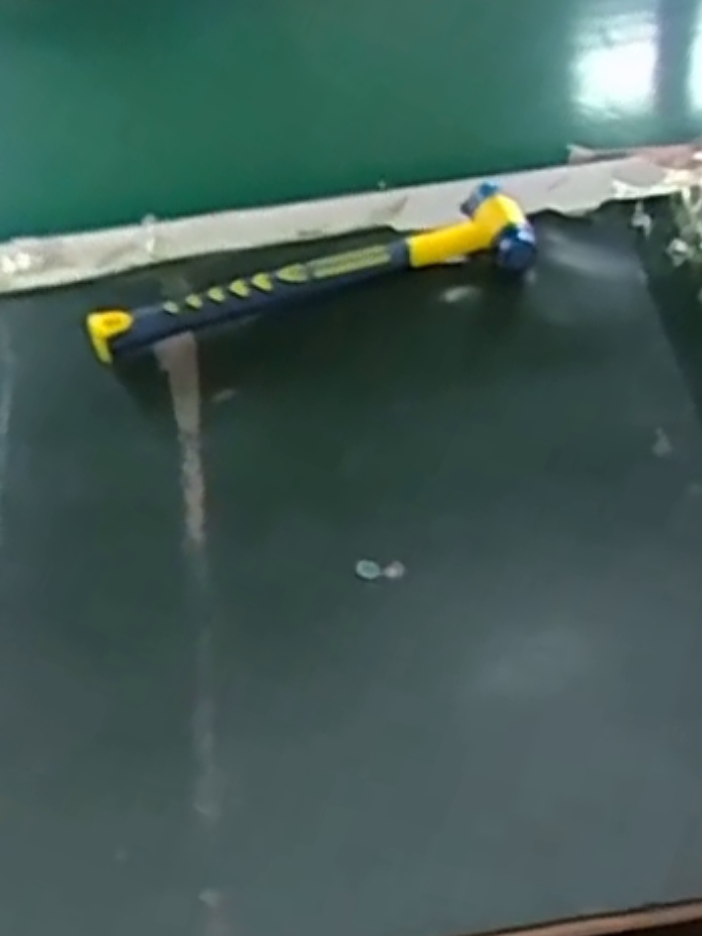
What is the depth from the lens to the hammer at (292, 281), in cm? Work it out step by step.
Opposite edges: (86, 321), (530, 222)
Physical size across the line of sight ≈ 25.3 cm
Size in the image = √((530 − 86)² + (321 − 222)²) = 455 px
Focal length ≈ 1160 px
Distance = focal length × physical size ÷ size in the image = 1160 × 25.3 ÷ 455 = 64.5 cm
